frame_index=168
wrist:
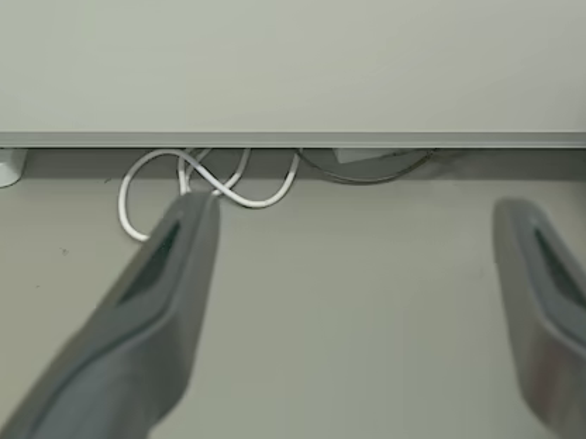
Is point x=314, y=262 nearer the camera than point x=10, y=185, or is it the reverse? point x=314, y=262
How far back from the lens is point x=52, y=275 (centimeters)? 73.1
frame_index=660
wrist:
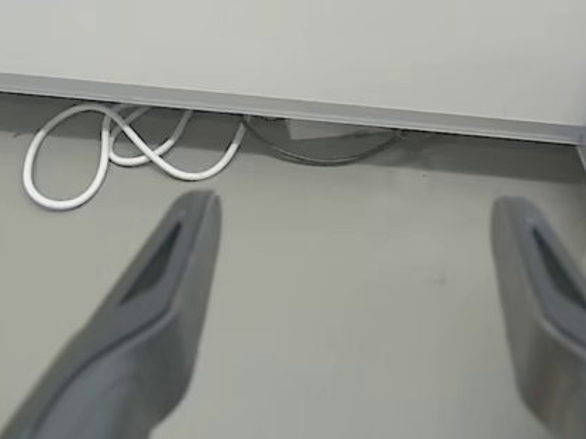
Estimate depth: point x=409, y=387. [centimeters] 49.8
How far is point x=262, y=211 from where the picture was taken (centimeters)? 63.7
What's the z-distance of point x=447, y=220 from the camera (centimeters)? 62.9
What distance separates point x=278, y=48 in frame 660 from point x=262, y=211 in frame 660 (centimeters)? 14.8
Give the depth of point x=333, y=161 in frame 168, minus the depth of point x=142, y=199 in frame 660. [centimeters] 16.6
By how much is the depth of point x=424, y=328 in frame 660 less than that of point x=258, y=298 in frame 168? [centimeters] 14.1
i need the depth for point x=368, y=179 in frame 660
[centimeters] 67.2
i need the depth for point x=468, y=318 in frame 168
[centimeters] 63.3
